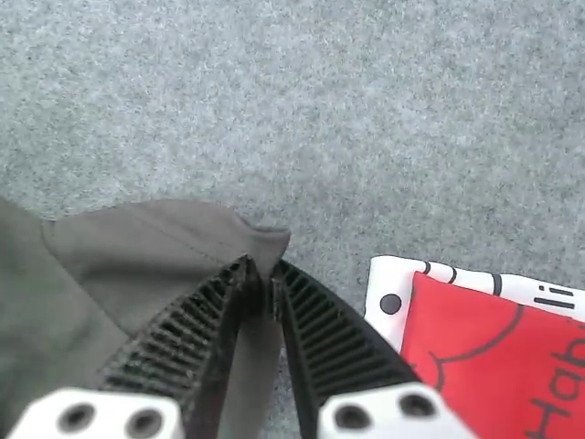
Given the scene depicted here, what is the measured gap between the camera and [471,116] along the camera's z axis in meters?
0.22

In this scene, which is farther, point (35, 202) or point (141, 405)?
point (35, 202)

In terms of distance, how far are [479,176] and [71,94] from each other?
8.30 inches

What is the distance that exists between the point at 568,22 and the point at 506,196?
0.10 metres

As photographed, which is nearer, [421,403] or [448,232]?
[421,403]

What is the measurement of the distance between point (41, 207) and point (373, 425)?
0.635 feet

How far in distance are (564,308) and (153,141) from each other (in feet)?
0.69

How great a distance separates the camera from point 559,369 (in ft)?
0.58

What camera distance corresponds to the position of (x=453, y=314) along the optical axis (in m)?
0.18

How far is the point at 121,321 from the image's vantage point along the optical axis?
0.614 ft

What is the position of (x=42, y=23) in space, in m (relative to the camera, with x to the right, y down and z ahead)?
(-0.124, -0.097, 0.210)

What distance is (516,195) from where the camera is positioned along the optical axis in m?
0.22

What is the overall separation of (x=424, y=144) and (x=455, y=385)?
115mm

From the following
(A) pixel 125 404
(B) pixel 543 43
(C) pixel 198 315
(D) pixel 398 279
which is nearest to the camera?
(A) pixel 125 404

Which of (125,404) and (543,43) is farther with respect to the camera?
(543,43)

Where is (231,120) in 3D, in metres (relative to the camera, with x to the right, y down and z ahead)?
(-0.029, -0.048, 0.212)

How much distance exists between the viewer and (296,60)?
21.5 centimetres

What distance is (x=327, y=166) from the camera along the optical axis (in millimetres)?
213

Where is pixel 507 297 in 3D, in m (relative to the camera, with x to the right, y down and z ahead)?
(0.100, 0.038, 0.190)

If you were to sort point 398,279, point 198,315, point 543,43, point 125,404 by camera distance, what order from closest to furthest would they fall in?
point 125,404
point 198,315
point 398,279
point 543,43

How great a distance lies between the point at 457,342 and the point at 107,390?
145 millimetres

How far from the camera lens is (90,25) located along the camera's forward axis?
21.1 centimetres

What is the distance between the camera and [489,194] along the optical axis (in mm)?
216
